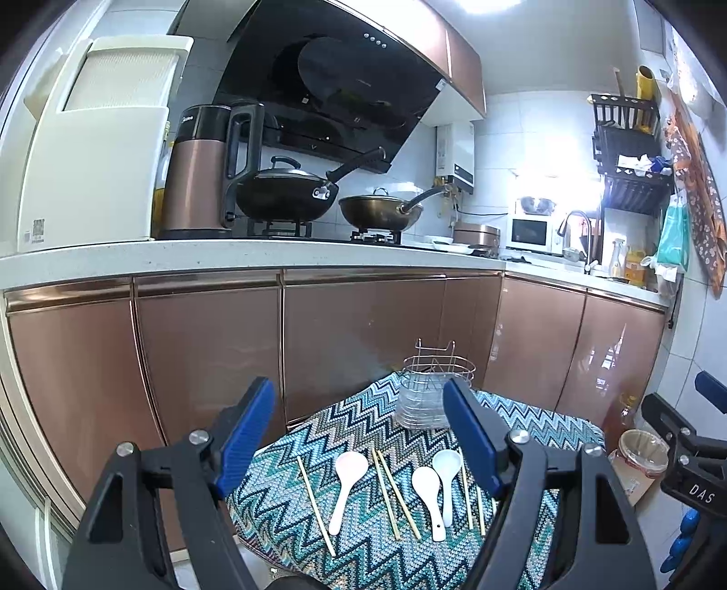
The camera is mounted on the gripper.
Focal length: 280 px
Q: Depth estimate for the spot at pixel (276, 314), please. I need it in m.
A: 0.489 m
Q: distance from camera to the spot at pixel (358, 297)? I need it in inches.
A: 24.4 in
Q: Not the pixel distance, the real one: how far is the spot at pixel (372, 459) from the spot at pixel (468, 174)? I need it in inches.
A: 73.0 in
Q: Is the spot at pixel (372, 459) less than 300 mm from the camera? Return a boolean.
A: false
